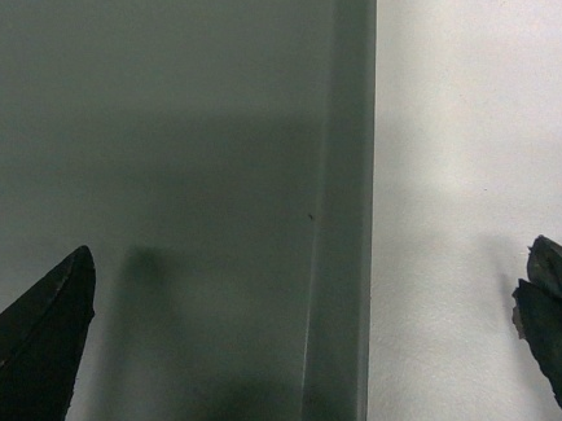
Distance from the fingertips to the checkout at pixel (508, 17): 3.4 inches.
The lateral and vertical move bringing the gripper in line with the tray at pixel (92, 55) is 2.0 inches left and 0.9 inches up.
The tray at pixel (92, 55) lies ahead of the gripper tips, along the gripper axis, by 1.9 inches.
